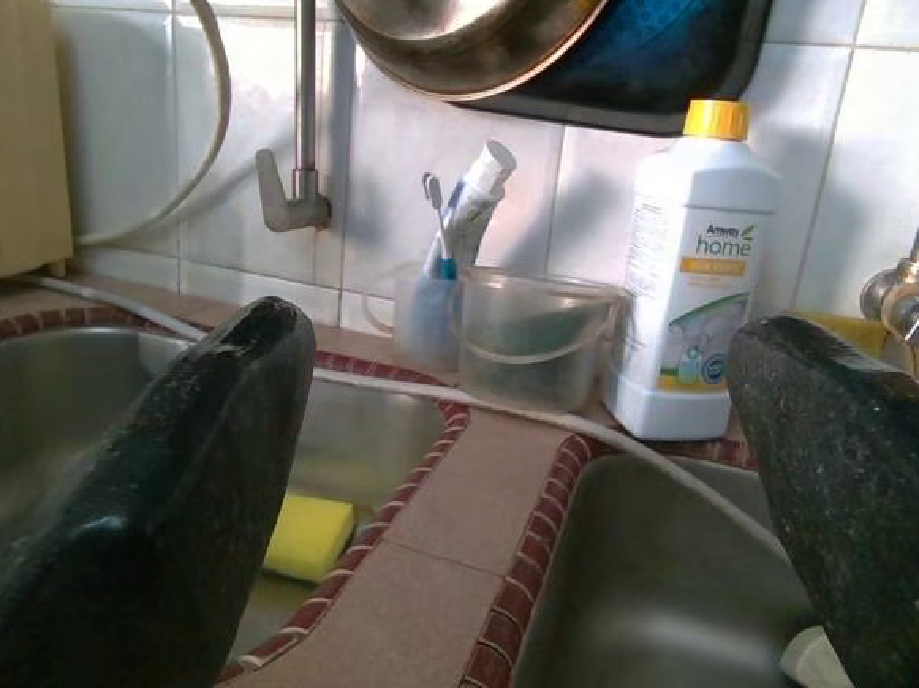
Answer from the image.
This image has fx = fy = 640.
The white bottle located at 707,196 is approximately eighty-four millimetres in width.
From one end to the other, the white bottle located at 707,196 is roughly two hundred twenty-seven millimetres.
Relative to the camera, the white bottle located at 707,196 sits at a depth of three hundred ninety-two millimetres.
